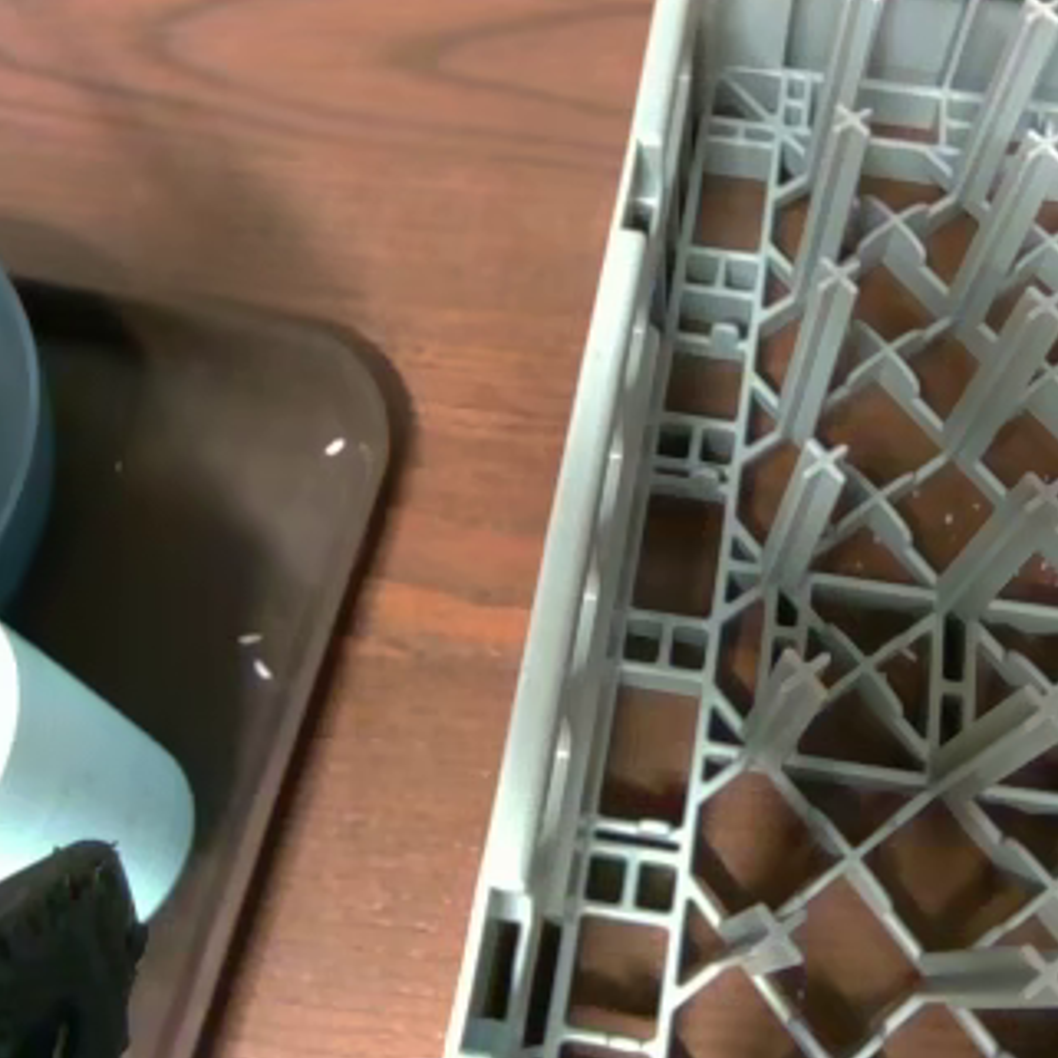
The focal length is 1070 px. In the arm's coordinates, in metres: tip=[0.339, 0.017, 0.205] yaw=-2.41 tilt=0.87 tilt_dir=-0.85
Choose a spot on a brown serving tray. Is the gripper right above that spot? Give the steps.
Brown serving tray: at (212, 397)
Going straight down, the gripper lands at: (634, 1009)
Offset right in the picture ≈ -0.144 m
Offset up in the picture ≈ 0.187 m
Picture right, in the arm's axes = (cos(yaw), sin(yaw)) = (cos(-2.41), sin(-2.41)) = (-0.744, -0.668)
Picture up, in the arm's axes = (-sin(yaw), cos(yaw)) = (0.668, -0.744)
Move = offset right * picture right + offset up * picture up = -0.144 * (-0.744, -0.668) + 0.187 * (0.668, -0.744) = (0.232, -0.043) m
Target = tip + move = (0.339, 0.017) + (0.232, -0.043) = (0.571, -0.026) m
Length of the move = sqrt(0.232^2 + (-0.043)^2) = 0.236 m
Lined up (within 0.02 m)? 0.236 >= 0.02, so no
